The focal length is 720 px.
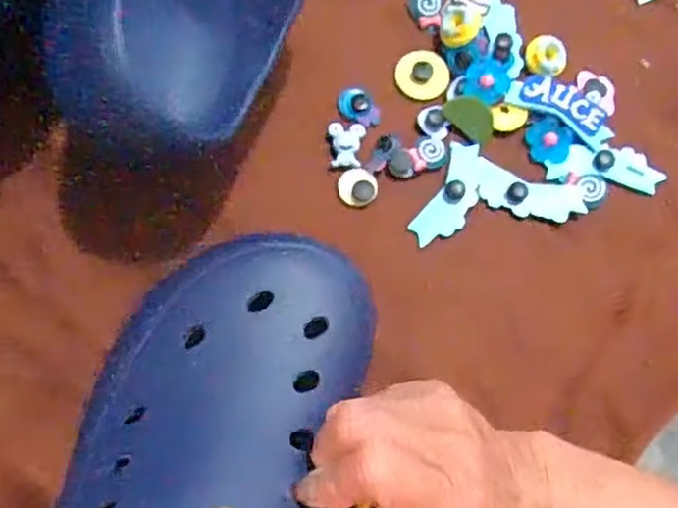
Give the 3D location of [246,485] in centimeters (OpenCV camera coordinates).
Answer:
(-3.5, 8.8, 27.4)

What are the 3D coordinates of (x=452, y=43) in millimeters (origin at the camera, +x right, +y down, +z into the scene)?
(63, -117, 403)

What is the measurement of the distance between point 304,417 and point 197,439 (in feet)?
0.14

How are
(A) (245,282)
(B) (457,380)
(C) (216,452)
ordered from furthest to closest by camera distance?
(B) (457,380) → (A) (245,282) → (C) (216,452)

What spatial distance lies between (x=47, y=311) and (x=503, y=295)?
233 mm

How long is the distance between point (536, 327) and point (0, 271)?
0.27 meters

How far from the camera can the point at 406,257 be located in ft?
1.24

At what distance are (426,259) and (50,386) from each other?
198 millimetres

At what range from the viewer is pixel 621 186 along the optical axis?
15.35 inches

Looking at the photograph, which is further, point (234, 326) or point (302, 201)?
point (302, 201)

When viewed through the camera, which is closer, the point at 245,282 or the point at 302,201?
the point at 245,282

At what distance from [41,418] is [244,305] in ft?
0.41

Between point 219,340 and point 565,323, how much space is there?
18.0 cm

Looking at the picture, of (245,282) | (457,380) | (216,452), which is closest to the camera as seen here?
(216,452)

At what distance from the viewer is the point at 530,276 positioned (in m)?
0.38

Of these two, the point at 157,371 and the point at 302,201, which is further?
the point at 302,201

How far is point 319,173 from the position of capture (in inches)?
15.49

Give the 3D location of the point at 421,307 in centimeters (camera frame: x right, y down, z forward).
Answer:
(4.2, 2.7, 37.1)

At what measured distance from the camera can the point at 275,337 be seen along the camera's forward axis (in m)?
0.31

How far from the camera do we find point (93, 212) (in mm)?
370

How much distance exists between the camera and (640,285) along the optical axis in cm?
37.7

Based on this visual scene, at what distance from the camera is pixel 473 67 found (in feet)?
1.30

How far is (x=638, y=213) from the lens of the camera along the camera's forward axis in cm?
39.2
